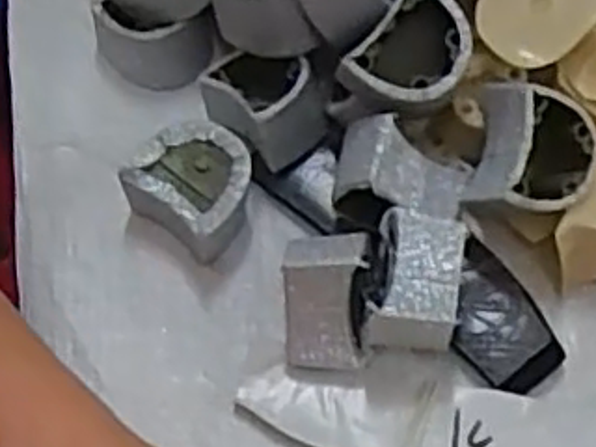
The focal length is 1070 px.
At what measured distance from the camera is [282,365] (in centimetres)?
42.9

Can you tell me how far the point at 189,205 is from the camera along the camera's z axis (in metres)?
0.44

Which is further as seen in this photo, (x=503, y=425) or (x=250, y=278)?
(x=250, y=278)

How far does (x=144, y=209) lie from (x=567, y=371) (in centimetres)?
18.8

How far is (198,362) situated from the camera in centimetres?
43.5

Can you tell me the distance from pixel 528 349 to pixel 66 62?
0.826 feet

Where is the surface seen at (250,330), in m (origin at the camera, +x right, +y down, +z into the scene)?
(-0.020, 0.045, 0.442)

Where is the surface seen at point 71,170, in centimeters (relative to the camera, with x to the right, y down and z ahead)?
(-10.1, -2.4, 47.7)

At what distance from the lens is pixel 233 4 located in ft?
1.49

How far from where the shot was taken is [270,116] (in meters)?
0.44

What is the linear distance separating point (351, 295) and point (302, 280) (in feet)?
0.06

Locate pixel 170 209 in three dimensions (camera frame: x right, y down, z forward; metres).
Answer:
(-0.053, -0.006, 0.446)

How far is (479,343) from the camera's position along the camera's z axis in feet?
1.41

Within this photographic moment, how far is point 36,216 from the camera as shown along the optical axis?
47.1cm

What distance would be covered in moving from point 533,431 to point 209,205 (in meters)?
0.16

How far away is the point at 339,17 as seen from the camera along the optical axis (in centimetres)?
44.1

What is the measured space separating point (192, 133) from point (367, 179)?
0.274 ft

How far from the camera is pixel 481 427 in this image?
1.353ft

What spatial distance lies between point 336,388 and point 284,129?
11.0 centimetres
